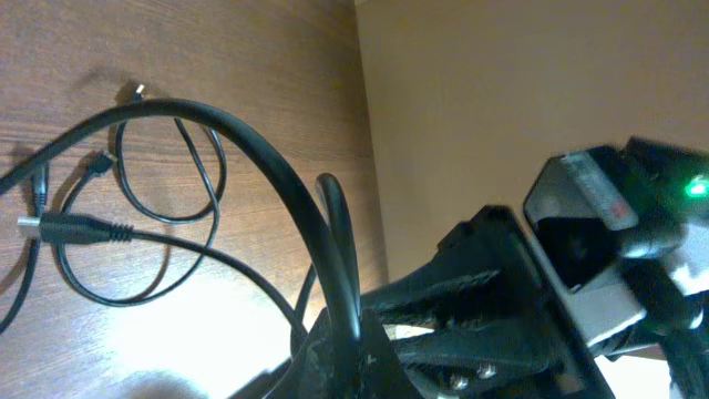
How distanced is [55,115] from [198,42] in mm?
206

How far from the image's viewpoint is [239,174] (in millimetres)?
510

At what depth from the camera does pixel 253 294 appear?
511 millimetres

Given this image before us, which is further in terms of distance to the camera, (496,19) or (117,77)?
(496,19)

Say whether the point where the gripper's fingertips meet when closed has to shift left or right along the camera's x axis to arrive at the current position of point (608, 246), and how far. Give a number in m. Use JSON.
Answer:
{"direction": "right", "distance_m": 0.085}

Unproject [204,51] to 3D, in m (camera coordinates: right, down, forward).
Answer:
(-0.199, -0.196, 0.473)

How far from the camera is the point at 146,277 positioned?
0.379 metres

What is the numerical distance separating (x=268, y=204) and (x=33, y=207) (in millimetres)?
290

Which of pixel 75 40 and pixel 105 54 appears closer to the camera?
pixel 75 40

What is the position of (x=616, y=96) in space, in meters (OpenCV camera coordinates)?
(0.498, -0.196, 0.679)

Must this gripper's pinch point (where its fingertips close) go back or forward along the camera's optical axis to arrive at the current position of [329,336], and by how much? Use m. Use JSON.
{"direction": "back", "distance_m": 0.019}

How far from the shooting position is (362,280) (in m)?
0.799

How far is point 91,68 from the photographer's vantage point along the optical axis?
13.78 inches

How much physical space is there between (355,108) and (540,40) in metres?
0.411

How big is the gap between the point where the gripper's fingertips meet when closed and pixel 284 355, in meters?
0.517

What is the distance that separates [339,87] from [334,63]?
5.0cm

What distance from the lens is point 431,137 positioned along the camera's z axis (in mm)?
848

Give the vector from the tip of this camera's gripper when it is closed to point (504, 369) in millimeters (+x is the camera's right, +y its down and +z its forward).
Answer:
(59, 32, 44)

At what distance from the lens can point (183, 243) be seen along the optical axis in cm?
42.1

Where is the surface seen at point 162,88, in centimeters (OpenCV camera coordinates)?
(-22.4, -13.0, 41.4)

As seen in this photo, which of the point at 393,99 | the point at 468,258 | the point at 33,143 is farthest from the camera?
the point at 393,99

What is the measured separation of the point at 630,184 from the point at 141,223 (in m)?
0.413

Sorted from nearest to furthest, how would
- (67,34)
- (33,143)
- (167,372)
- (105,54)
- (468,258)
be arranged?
1. (468,258)
2. (33,143)
3. (67,34)
4. (105,54)
5. (167,372)

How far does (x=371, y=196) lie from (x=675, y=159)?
71.9 cm

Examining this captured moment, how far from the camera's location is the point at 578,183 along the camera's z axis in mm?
126

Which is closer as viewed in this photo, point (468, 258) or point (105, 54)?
point (468, 258)

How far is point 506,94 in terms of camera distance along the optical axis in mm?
767
